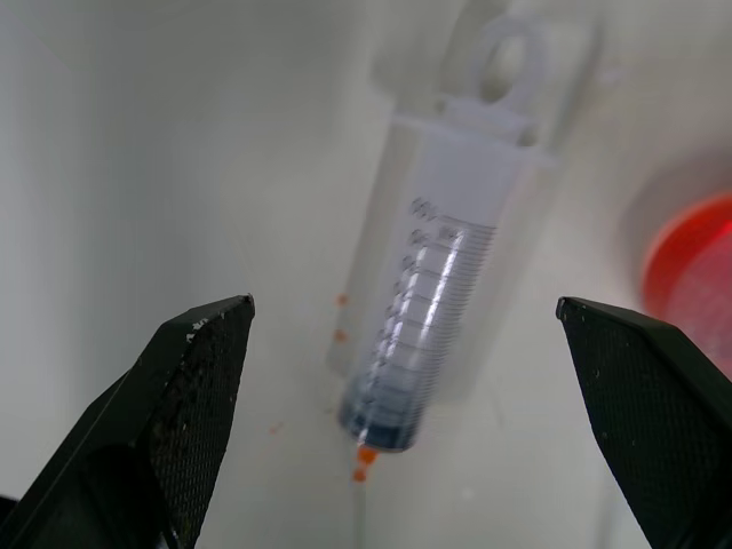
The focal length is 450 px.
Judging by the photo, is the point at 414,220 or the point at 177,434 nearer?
the point at 177,434

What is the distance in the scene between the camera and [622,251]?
16.2 cm

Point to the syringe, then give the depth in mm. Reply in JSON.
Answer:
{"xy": [426, 332], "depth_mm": 160}

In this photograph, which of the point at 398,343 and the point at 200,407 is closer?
the point at 200,407

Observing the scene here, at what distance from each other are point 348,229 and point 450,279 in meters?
0.045

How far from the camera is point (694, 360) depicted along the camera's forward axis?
0.068 meters

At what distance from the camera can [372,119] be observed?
16.3 cm

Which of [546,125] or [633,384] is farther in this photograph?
[546,125]

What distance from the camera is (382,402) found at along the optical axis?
169 mm

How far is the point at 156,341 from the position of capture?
2.78 inches

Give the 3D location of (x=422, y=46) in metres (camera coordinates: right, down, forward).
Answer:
(0.019, -0.079, 0.154)

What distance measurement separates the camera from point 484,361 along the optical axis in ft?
0.583

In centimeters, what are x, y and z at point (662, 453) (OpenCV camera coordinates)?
(4.5, 2.7, 6.7)

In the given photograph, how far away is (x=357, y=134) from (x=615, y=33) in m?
0.089

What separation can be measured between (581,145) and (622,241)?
38mm

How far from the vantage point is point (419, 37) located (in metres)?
0.153

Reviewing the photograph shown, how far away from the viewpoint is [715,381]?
64mm
